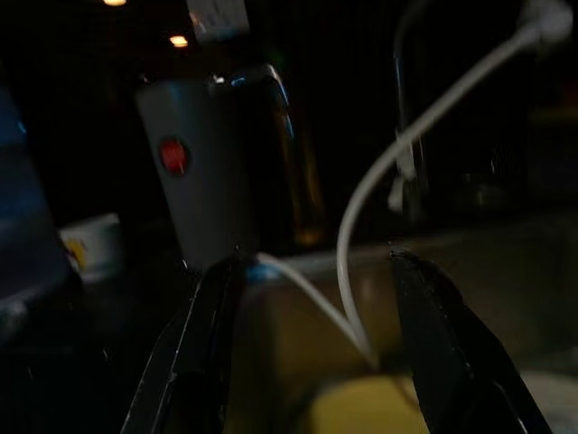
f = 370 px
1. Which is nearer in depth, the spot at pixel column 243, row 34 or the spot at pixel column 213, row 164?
spot at pixel column 213, row 164
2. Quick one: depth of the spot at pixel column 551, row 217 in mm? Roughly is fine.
472
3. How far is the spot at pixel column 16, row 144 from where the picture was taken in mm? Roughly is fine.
516
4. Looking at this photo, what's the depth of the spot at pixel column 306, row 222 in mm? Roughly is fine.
533
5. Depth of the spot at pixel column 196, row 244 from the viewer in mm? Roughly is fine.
482
